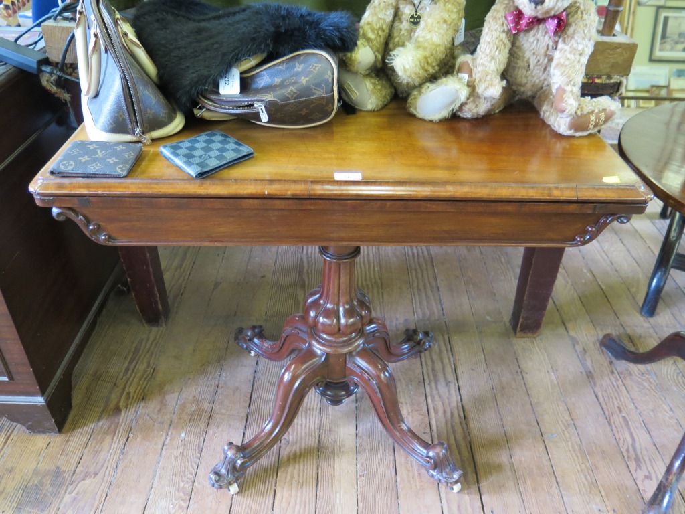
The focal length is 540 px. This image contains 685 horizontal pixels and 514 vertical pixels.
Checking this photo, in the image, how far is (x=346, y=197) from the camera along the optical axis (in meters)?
0.85

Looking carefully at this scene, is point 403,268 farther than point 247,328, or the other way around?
point 403,268

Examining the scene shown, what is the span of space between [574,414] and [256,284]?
1.01m

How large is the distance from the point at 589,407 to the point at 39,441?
4.47ft

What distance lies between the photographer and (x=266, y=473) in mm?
1235

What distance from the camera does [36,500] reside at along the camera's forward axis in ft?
3.83

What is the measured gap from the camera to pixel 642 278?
1.83 meters

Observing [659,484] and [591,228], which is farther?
[659,484]

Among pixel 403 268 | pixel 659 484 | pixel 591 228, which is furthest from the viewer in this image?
pixel 403 268

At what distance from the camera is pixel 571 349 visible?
1.56 meters

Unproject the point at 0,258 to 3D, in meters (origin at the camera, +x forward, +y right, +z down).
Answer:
(1.08, -0.69, 0.00)

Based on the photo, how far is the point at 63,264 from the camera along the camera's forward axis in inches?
53.2

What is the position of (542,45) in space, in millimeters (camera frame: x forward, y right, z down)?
(1033, 381, -404)

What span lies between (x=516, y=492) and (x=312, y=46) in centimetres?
103

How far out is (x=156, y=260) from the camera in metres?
1.51

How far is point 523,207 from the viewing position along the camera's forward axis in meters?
0.87

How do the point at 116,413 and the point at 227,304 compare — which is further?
the point at 227,304

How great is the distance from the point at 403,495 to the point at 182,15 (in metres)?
1.11

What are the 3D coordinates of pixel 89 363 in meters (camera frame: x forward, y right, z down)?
(1.48, -0.69, 0.29)

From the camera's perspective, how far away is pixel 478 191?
2.79 ft

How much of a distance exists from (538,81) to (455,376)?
0.79 metres

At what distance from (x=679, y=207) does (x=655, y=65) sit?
5.29 ft

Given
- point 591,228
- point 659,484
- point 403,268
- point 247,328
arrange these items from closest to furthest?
point 591,228 < point 659,484 < point 247,328 < point 403,268
